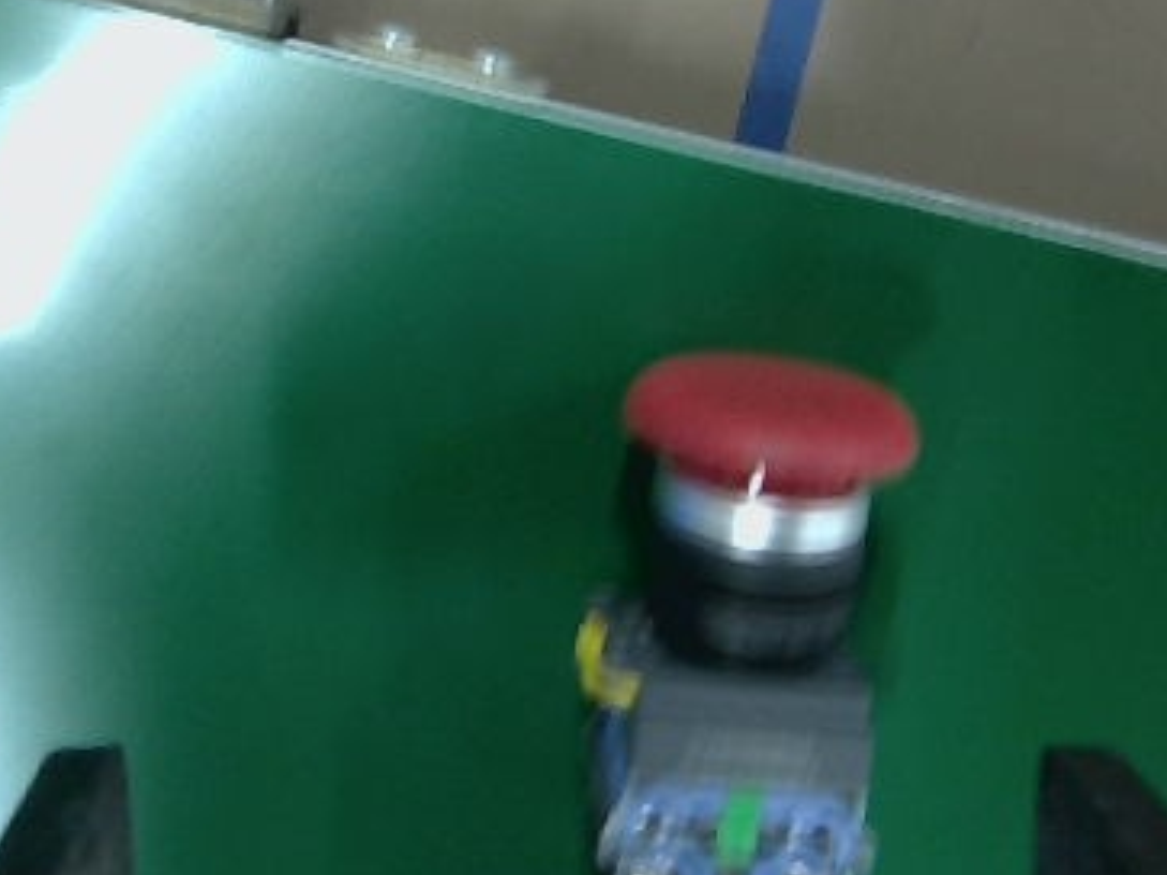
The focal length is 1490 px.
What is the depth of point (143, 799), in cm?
22.9
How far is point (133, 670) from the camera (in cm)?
22.6
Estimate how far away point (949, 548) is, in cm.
22.7
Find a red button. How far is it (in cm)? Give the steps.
Pixel: (718, 413)
Edge pixels: (629, 400), (917, 451)
Size in pixels = √((917 - 629)² + (451 - 400)²) = 292 px
Actual size ≈ 4.3 cm
Distance from the camera = focal length · actual size / size in pixels = 1490 · 4.3 / 292 = 21.9 cm
